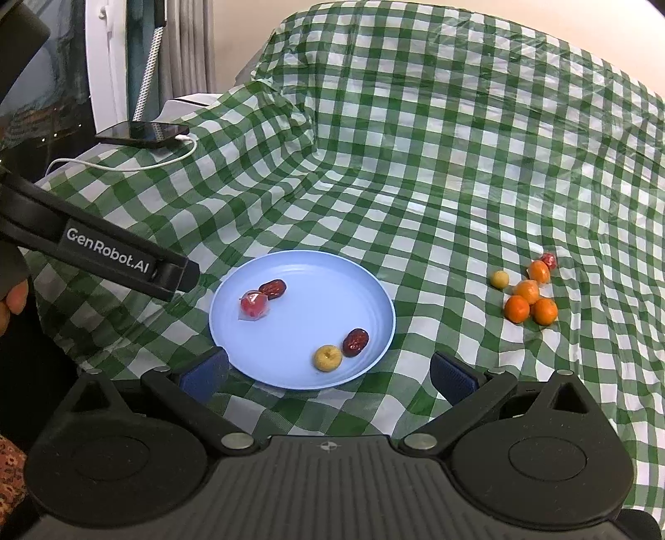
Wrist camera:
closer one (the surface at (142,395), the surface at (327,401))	The surface at (142,395).
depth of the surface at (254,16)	0.735 meters.
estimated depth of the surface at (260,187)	0.487 meters.
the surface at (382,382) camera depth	0.269 meters.
